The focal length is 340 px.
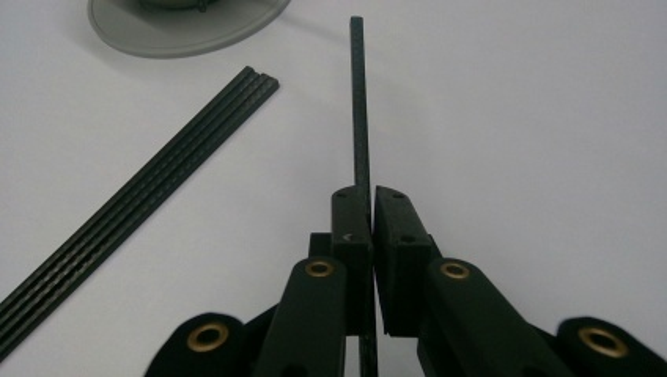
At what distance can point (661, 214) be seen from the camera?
0.516 ft

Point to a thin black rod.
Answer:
[359, 101]

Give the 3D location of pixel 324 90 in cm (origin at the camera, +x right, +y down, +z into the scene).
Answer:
(-0.5, -5.9, 20.6)

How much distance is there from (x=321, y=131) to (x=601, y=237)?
0.473ft

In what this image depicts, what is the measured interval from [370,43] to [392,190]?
154 mm

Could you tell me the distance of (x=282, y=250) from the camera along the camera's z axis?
0.523ft

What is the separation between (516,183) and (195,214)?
16.1 cm

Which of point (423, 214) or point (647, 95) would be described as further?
point (647, 95)

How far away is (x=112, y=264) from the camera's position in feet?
0.528

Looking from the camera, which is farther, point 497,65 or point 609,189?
point 497,65

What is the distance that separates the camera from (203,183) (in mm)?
180

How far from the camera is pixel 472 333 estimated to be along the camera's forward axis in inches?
2.06

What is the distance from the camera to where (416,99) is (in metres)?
0.199

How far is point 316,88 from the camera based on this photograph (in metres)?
0.208

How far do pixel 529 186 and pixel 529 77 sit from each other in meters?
0.076

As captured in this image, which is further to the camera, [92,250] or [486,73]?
[486,73]

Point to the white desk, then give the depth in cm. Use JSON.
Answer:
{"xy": [534, 118], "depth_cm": 18.8}

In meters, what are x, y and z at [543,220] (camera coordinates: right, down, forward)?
(0.099, 0.015, 0.159)

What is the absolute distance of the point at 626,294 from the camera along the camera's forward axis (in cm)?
14.2
